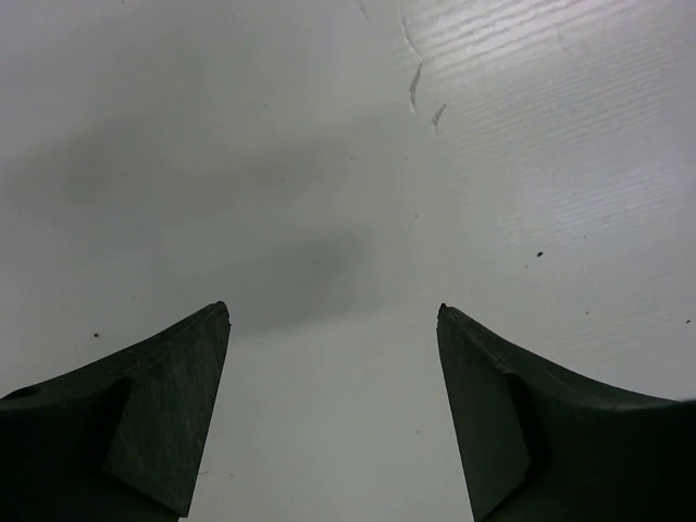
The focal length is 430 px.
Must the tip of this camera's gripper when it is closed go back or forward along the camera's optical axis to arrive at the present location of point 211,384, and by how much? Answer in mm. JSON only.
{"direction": "back", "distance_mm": 19}

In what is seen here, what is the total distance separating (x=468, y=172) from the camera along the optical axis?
0.200 metres

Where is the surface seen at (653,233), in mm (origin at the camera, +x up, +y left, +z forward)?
(14, -152, 213)

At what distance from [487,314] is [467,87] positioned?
0.120 meters

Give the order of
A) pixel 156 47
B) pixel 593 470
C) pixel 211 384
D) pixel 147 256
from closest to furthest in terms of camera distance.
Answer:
pixel 593 470, pixel 211 384, pixel 156 47, pixel 147 256

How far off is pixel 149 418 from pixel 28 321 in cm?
20.4

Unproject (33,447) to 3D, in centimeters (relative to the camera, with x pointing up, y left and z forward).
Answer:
(-2.5, 4.4, 5.8)

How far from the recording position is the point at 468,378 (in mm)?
113

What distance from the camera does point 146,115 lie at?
188 millimetres

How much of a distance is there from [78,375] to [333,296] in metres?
0.153

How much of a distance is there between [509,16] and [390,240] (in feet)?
0.357

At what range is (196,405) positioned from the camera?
0.385 ft

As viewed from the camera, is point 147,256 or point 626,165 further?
point 147,256

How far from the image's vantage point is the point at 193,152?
7.70 inches

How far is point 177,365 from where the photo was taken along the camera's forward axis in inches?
4.12

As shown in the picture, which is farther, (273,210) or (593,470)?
(273,210)

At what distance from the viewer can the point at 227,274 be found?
225mm

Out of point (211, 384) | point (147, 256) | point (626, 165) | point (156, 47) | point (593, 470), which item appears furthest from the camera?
point (147, 256)

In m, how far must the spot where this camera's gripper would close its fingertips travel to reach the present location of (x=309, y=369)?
0.116

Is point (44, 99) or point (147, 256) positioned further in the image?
point (147, 256)

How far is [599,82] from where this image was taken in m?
0.181

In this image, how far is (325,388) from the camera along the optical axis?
26.2 centimetres

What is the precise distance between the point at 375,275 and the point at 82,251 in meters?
0.153

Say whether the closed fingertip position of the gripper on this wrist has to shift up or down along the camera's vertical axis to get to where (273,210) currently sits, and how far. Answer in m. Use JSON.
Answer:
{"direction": "up", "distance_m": 0.043}

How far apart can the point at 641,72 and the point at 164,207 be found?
223 millimetres

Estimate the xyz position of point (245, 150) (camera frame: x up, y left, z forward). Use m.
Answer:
(0.051, 0.049, 0.195)

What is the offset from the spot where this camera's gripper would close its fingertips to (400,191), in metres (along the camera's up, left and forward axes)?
(0.052, -0.030, 0.055)
